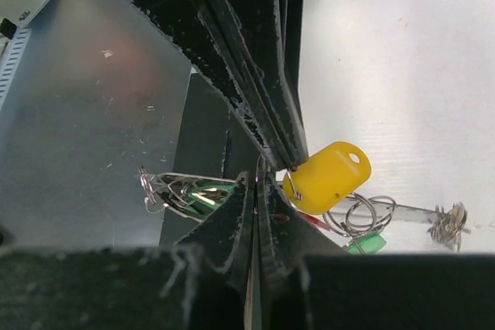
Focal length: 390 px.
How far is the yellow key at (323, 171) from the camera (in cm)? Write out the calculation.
Physical size: about 2.4 cm
Opposite edges: (312, 155), (343, 199)
Size in the image = sqrt((343 - 312)^2 + (199 - 155)^2) = 54 px
Depth = focal length * physical size / size in the image = 390 * 2.4 / 54 = 17.3 cm
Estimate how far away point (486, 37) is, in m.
0.409
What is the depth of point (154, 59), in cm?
54.6
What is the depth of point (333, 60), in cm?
45.6
